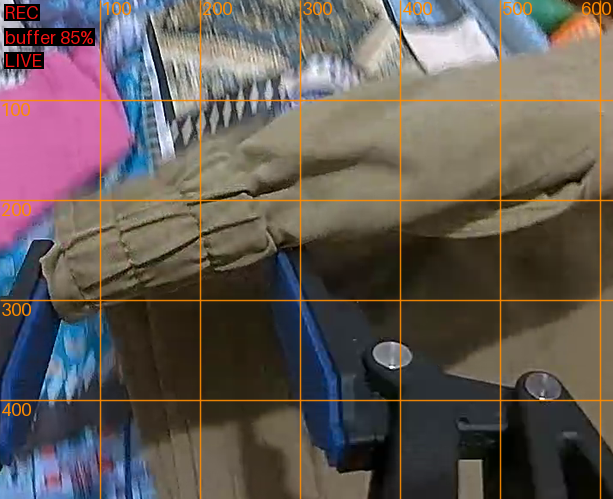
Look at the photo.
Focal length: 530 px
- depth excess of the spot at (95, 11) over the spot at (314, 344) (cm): 29
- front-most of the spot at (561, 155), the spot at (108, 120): spot at (561, 155)
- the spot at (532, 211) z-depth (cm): 13
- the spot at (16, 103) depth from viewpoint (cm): 36
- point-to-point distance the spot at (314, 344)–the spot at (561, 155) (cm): 9
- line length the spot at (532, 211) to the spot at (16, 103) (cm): 39
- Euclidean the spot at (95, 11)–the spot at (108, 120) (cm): 13
